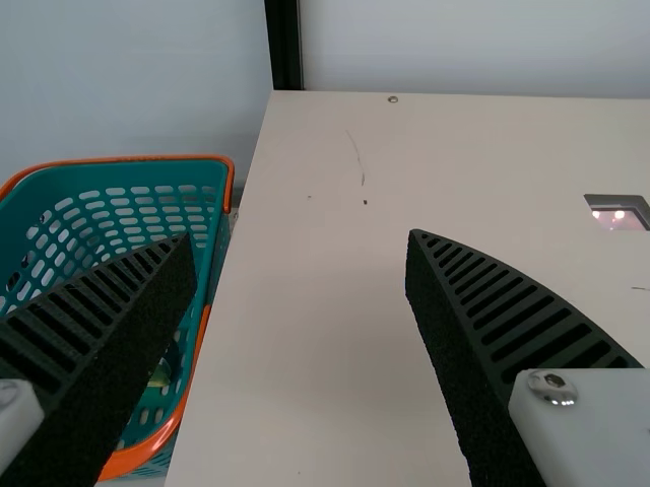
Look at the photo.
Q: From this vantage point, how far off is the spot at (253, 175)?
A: 438 millimetres.
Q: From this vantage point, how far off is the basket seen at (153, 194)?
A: 565 millimetres.
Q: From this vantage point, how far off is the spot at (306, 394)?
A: 281 millimetres.
